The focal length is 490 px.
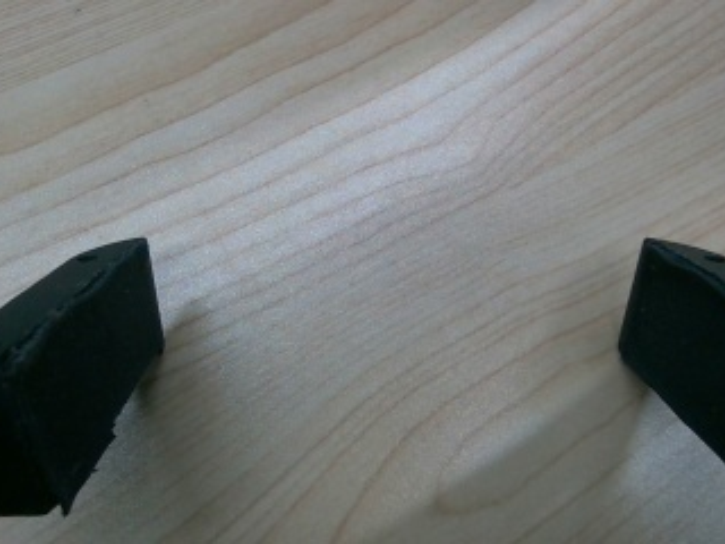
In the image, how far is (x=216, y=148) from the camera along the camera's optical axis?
4.49 inches

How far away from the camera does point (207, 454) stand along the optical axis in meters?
0.090

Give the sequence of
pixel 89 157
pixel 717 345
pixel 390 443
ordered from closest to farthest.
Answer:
1. pixel 717 345
2. pixel 390 443
3. pixel 89 157

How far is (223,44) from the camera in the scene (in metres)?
0.127

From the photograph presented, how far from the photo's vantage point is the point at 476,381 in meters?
0.096

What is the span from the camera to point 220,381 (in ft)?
0.310

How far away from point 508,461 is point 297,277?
0.177 feet

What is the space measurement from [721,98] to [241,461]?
141mm

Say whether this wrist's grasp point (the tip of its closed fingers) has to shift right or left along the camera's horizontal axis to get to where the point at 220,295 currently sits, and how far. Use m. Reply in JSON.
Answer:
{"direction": "left", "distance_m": 0.037}

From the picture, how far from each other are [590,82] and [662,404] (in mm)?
79

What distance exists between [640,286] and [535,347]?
0.90 inches

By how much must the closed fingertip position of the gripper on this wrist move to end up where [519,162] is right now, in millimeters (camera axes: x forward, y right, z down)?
(3, 28, -28)

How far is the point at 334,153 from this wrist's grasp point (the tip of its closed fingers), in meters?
0.033

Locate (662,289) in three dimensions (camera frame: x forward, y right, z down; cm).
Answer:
(7.9, 4.8, 0.3)

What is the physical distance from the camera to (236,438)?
9.1 centimetres

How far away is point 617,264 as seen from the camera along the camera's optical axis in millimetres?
105

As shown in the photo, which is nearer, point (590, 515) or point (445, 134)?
point (590, 515)

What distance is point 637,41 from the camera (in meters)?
0.130

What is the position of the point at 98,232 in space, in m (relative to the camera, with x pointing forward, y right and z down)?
(0.105, -0.057, -0.009)

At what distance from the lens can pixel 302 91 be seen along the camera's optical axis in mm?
121

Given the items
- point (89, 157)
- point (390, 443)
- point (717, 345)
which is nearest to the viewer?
point (717, 345)

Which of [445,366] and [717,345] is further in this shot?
[445,366]

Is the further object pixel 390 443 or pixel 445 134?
pixel 445 134

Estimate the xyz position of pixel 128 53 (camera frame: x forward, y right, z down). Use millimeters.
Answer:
(125, -60, -56)

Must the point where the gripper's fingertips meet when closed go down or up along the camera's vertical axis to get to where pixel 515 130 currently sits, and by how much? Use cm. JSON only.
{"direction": "up", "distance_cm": 3.6}

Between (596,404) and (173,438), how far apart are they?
80mm
